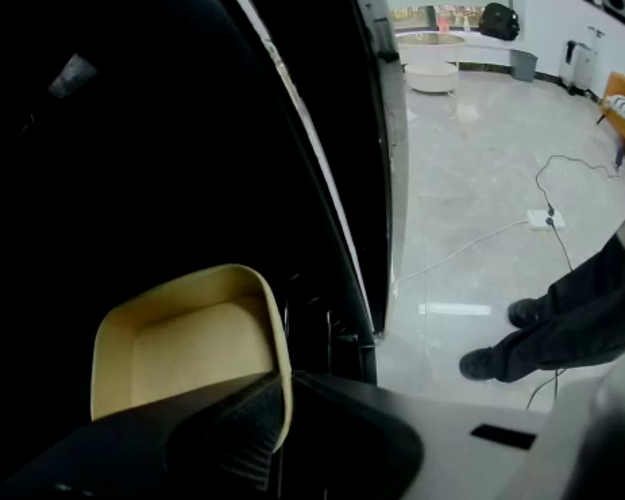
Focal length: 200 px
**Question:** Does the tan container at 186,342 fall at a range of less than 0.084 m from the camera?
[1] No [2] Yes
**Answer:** 1

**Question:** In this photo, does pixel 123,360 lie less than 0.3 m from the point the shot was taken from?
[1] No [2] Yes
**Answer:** 2

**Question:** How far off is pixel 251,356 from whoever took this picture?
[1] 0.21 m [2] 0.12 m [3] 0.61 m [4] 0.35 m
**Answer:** 2

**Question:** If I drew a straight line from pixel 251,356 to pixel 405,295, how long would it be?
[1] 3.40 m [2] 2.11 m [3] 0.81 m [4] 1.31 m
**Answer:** 3

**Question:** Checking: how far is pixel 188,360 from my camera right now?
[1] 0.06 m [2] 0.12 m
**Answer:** 2

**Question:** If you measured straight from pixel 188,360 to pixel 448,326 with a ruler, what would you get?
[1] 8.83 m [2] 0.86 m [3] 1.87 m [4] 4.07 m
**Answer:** 2

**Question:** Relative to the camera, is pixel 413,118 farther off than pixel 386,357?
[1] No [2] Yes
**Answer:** 2

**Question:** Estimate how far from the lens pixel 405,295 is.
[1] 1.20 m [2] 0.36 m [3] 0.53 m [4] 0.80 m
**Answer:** 4

